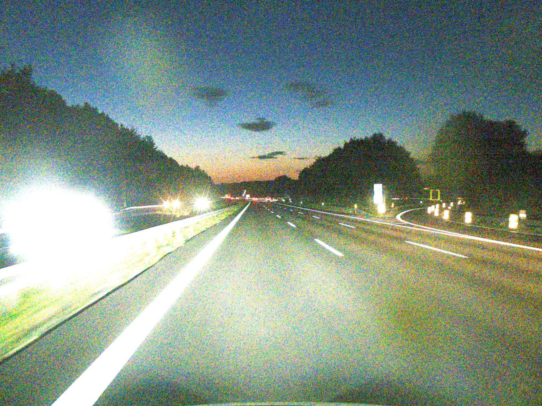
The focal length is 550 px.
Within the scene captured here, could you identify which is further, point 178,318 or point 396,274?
point 396,274

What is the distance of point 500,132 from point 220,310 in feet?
232

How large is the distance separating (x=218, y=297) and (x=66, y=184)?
7658 cm

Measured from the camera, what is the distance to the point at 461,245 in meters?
20.1

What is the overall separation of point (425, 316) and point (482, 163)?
5652 cm

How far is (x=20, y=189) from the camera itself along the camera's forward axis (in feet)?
204

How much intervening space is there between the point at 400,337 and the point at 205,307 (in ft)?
9.58

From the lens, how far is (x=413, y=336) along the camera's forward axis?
6293 mm

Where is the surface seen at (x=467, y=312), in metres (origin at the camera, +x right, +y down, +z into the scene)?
(2.78, 1.48, 7.76)

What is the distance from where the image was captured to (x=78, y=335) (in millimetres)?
6116

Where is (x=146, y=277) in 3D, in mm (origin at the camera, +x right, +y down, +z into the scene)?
(-2411, 1380, 10618)

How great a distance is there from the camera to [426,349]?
19.0 feet

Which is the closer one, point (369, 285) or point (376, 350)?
point (376, 350)

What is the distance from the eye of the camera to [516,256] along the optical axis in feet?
52.8

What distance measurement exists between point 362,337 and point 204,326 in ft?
6.15

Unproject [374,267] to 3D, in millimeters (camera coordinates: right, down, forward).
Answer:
(2453, 1448, 12967)

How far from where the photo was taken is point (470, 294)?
369 inches

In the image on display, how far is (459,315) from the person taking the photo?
24.8 ft

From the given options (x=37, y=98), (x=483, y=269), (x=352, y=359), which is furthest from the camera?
(x=37, y=98)

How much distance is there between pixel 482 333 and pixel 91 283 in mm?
6442

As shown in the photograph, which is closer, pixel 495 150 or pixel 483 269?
pixel 483 269

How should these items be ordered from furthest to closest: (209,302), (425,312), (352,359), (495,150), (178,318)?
1. (495,150)
2. (209,302)
3. (425,312)
4. (178,318)
5. (352,359)

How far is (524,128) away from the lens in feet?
240
